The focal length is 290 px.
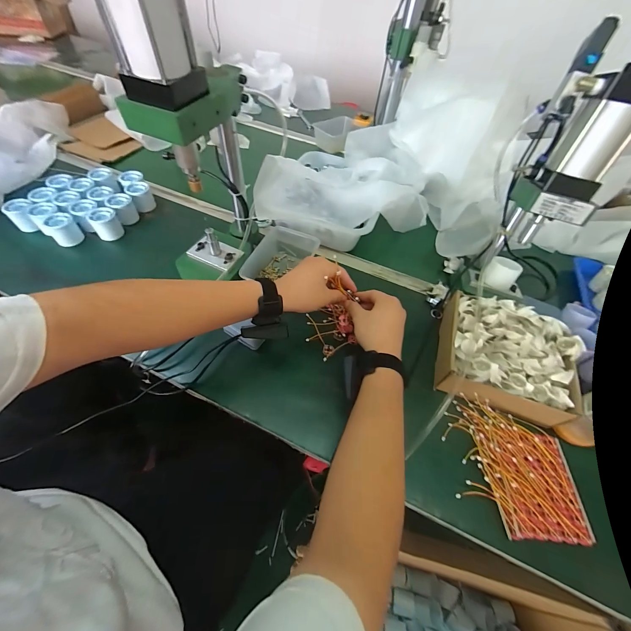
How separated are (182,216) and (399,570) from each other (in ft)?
3.752

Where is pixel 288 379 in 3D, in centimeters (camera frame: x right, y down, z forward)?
(-4.8, 11.2, 50.5)

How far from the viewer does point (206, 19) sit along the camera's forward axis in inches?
44.77

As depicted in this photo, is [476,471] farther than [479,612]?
No

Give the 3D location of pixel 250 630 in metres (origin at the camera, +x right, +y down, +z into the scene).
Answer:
(-0.049, 0.235, 0.214)

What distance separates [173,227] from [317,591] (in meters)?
0.746

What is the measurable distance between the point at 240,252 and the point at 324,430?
1.248ft

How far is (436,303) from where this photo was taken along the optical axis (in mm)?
597

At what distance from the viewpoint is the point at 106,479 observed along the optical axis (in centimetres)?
47.1

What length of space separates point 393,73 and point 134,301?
0.890 metres

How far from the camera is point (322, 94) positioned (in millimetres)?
1251

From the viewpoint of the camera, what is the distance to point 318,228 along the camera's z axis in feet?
2.106

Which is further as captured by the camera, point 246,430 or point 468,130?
point 468,130

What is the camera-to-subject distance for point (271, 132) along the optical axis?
1.101 m

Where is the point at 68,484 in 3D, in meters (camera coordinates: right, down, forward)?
(-0.383, 0.262, 0.444)

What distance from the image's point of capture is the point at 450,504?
0.407 meters

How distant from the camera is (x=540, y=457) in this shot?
1.397 feet

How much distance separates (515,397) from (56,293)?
0.620 metres

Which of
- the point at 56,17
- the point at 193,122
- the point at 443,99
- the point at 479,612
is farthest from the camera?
the point at 56,17

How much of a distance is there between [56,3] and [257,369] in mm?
2262

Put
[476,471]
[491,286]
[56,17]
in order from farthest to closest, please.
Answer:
[56,17], [491,286], [476,471]

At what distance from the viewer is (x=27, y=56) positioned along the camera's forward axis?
1379 mm

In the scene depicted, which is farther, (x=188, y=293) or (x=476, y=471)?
(x=476, y=471)
